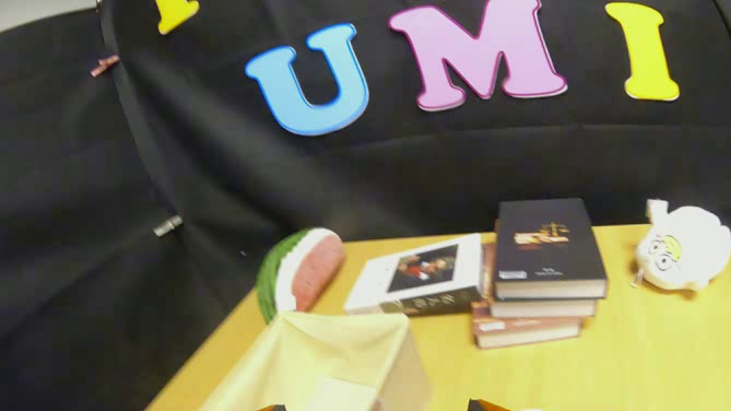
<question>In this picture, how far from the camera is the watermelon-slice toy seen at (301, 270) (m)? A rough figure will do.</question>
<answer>around 0.76 m</answer>
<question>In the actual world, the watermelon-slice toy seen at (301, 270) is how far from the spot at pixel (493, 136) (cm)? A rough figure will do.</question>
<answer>around 58 cm</answer>
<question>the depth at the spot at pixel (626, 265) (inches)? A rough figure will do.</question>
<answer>around 22 in</answer>
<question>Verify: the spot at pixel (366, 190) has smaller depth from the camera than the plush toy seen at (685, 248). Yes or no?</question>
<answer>no</answer>
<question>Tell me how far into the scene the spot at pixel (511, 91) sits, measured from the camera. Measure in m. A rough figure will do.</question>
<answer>around 0.76 m</answer>
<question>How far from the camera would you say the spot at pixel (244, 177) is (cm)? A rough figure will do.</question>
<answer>around 109 cm</answer>
